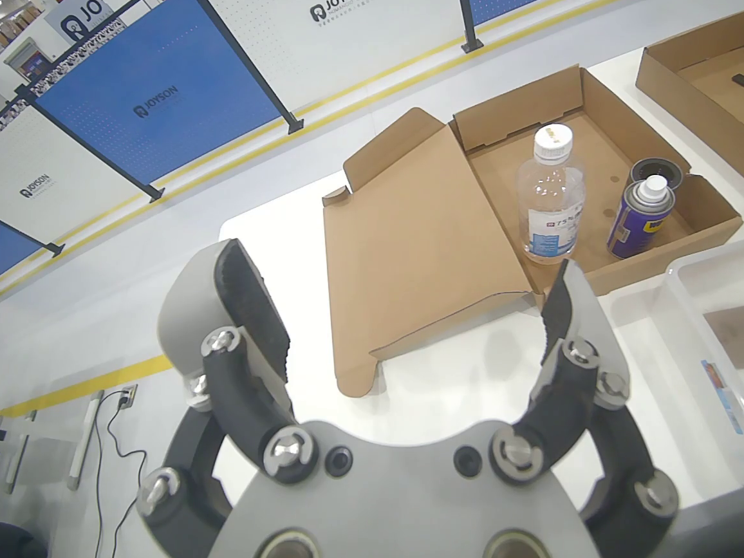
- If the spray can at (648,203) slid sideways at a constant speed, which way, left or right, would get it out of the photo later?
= left
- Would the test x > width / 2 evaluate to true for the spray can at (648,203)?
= yes
